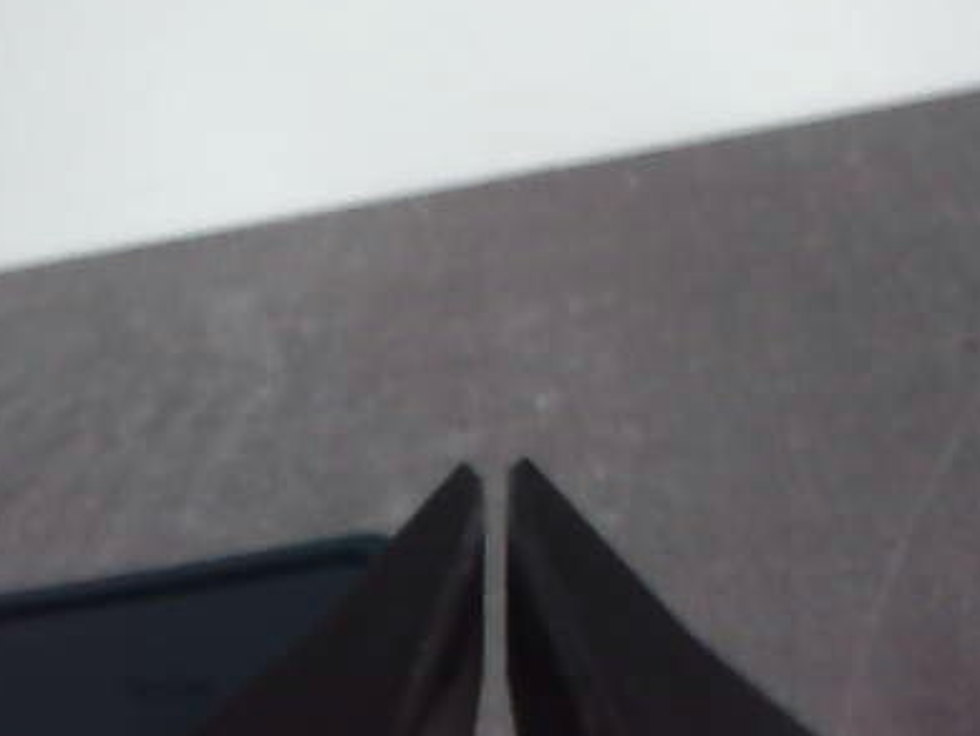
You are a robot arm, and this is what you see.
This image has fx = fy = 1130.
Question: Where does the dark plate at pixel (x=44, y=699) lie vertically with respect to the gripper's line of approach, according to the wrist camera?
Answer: The dark plate at pixel (x=44, y=699) is 241 millimetres down.

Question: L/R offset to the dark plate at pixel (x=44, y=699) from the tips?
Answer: Roughly 164 millimetres left.

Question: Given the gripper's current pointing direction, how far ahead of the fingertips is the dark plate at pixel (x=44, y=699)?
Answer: 225 millimetres along the approach axis.

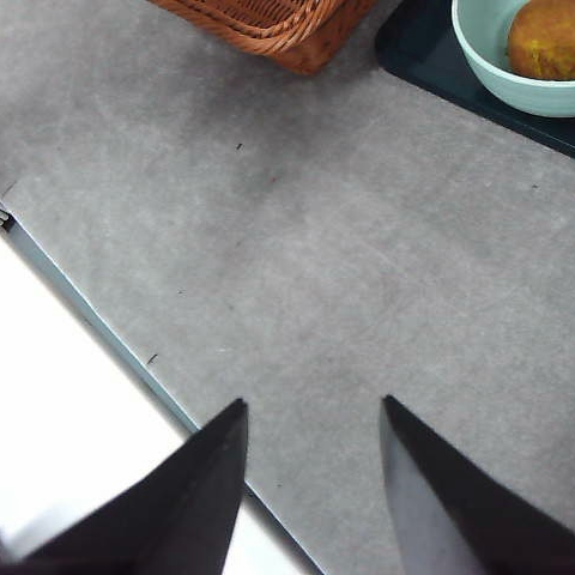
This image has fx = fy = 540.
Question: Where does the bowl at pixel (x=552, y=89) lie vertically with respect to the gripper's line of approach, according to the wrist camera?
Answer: The bowl at pixel (x=552, y=89) is 66 millimetres up.

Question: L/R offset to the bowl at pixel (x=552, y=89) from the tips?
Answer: Roughly 111 millimetres right.

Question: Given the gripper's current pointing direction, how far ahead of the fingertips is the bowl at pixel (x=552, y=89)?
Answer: 162 millimetres along the approach axis.

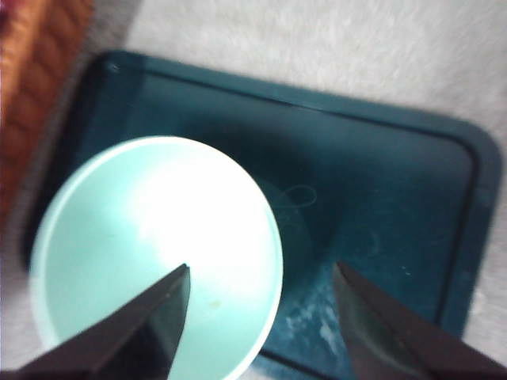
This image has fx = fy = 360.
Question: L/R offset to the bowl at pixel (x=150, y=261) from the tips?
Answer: Roughly 66 millimetres left.

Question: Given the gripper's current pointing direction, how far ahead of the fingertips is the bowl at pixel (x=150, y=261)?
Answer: 81 millimetres along the approach axis.

